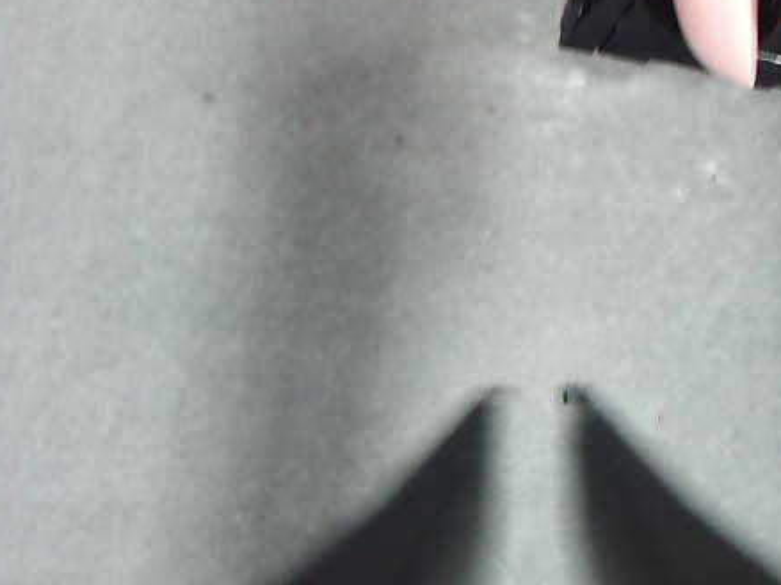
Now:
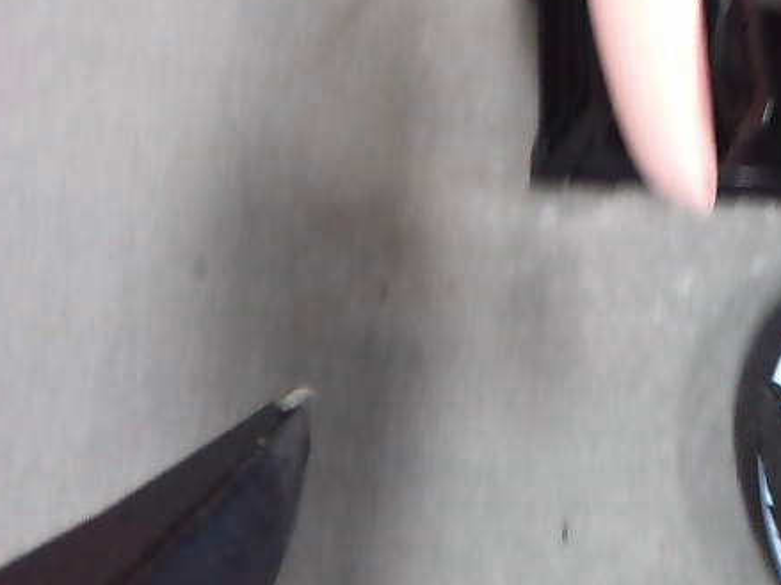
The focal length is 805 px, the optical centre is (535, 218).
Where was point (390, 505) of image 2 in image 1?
[393, 353]
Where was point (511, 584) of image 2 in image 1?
[507, 439]
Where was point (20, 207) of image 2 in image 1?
[21, 10]
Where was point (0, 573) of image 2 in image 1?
on the gripper
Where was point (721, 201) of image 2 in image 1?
[759, 81]
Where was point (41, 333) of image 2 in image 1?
[41, 145]
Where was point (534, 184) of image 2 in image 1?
[564, 43]
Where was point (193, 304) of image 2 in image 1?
[200, 132]
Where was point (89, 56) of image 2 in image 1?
out of view
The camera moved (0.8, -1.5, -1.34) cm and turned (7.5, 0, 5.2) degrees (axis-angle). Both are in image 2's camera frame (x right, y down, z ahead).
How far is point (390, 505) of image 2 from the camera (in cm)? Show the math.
In image 1: (393, 353)
Lens distortion: small
With the camera's turn undone = (393, 353) rotated by (-7.5, 0, -5.2) degrees = (407, 477)
Disparity in y = 477 - 505 = -28 px
Pixels from centre = 477 - 218 = 259 px
Depth = (focal length * move down - pixels from centre * move ahead) / disparity = (805 * (-1.5) - 259 * (-1.34)) / (-28) = (-1207.5 - (-347.06)) / (-28) = -860.44 / (-28) = 30.7 cm
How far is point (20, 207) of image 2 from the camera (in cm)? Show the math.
In image 1: (21, 10)
Lens distortion: small
With the camera's turn undone = (21, 10) rotated by (-7.5, 0, -5.2) degrees = (20, 165)
Disparity in y = 165 - 207 = -42 px
Pixels from centre = 165 - 218 = -53 px
Depth = (focal length * move down - pixels from centre * move ahead) / disparity = (805 * (-1.5) - (-53) * (-1.34)) / (-42) = (-1207.5 - 71.02) / (-42) = -1278.52 / (-42) = 30.4 cm
